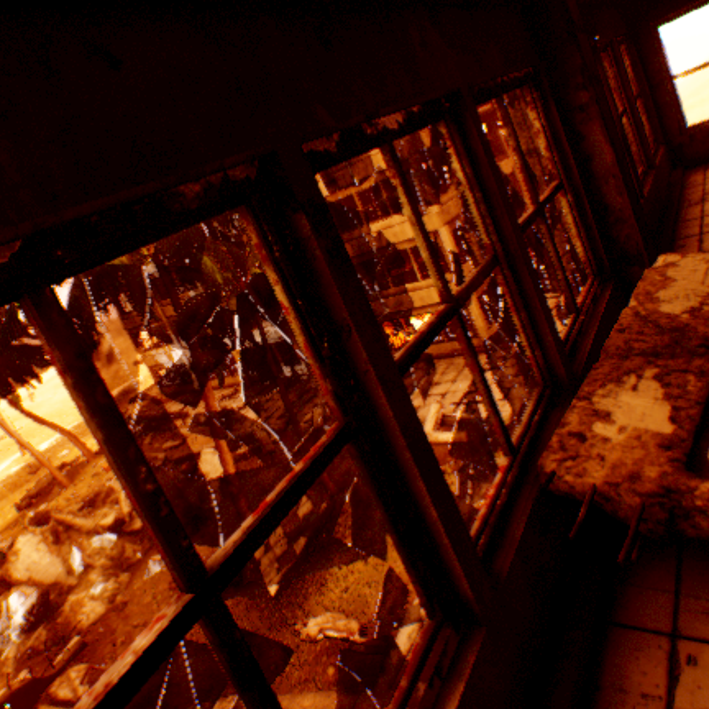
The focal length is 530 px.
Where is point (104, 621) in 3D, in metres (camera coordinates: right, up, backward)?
(-6.85, -7.18, -14.19)

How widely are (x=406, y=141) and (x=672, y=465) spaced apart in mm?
19935

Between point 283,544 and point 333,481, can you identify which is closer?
point 283,544

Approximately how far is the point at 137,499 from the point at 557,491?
175 centimetres

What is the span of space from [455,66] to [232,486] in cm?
1604

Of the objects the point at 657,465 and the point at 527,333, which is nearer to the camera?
the point at 657,465

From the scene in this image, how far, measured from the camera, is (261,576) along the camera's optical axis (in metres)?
14.8

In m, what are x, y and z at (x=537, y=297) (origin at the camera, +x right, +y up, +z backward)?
(0.86, 0.29, -2.65)

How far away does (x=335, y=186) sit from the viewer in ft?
73.6

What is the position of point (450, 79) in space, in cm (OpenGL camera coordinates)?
(41, 120, -226)

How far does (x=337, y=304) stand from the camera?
143cm

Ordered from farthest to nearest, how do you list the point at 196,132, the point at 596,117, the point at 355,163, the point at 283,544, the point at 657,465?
the point at 355,163 → the point at 283,544 → the point at 596,117 → the point at 657,465 → the point at 196,132

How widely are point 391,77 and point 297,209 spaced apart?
84cm

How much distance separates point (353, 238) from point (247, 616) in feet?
50.8

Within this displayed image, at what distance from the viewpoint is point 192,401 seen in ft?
111

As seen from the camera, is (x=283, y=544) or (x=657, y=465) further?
(x=283, y=544)

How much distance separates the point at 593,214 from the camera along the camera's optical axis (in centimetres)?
382

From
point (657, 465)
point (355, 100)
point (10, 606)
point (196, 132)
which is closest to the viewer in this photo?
point (196, 132)

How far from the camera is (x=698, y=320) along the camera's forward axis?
2.72 m

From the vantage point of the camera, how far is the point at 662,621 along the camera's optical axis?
2.10 meters

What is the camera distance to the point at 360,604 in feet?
39.6

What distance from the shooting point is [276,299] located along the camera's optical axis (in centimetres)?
1440

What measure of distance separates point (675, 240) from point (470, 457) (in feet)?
36.7
